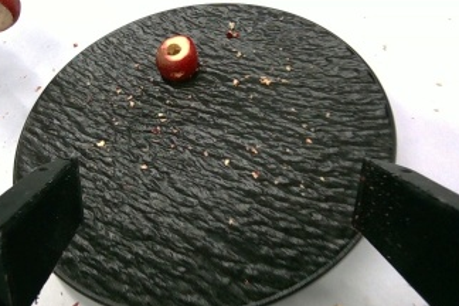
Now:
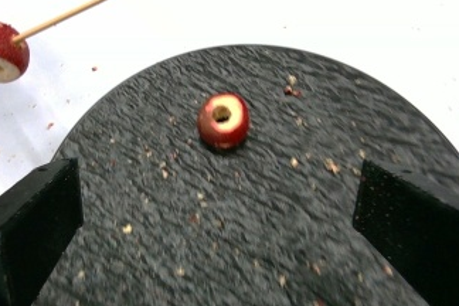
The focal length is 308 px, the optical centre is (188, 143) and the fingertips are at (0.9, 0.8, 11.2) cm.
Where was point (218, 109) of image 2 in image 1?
[171, 46]
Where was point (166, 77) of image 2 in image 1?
[131, 35]
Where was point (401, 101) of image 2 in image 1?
[315, 26]
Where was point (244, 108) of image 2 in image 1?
[191, 43]
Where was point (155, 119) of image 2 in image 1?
[123, 66]
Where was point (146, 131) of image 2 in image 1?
[116, 75]
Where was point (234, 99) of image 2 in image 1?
[183, 38]
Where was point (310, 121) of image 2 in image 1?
[247, 52]
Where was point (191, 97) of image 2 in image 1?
[153, 48]
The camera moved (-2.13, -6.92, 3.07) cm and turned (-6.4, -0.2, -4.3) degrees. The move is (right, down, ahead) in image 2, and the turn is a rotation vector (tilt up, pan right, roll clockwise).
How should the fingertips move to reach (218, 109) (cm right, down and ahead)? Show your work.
Same point in image 1: (171, 46)
Lens distortion: small
Corrected for the turn = (171, 46) rotated by (6.4, 0.2, 4.3) degrees = (180, 6)
Parallax in y = 6 - 109 = -103 px
Pixels from centre = 6 - 143 = -137 px
Depth = (focal length * move down - pixels from centre * move ahead) / parallax = (308 * (-6.92) - (-137) * 3.07) / (-103) = (-2131.36 - (-420.59)) / (-103) = -1710.77 / (-103) = 16.6 cm
Right of the camera = (x - centre x) * depth / focal length = (218 - 188) * 16.6 / 308 = 1.6 cm
Down from the camera = (y - centre y) * depth / focal length = (109 - 143) * 16.6 / 308 = -1.8 cm
From the fingertips = (right, down, depth) - fingertips = (1.6, -1.8, 16.6) - (0.9, 0.8, 11.2) = (0.7, -2.6, 5.4) cm
If I closed now, would that point be between the fingertips? no
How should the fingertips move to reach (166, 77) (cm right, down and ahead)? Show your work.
Same point in image 1: (131, 35)
Lens distortion: small
Corrected for the turn = (131, 35) rotated by (6.4, 0.2, 4.3) degrees = (139, -9)
Parallax in y = -9 - 77 = -86 px
Pixels from centre = -9 - 143 = -152 px
Depth = (focal length * move down - pixels from centre * move ahead) / parallax = (308 * (-6.92) - (-152) * 3.07) / (-86) = (-2131.36 - (-466.64)) / (-86) = -1664.72 / (-86) = 19.4 cm
Right of the camera = (x - centre x) * depth / focal length = (166 - 188) * 19.4 / 308 = -1.4 cm
Down from the camera = (y - centre y) * depth / focal length = (77 - 143) * 19.4 / 308 = -4.2 cm
From the fingertips = (right, down, depth) - fingertips = (-1.4, -4.2, 19.4) - (0.9, 0.8, 11.2) = (-2.3, -5.0, 8.2) cm
If I closed now, would that point be between the fingertips? no
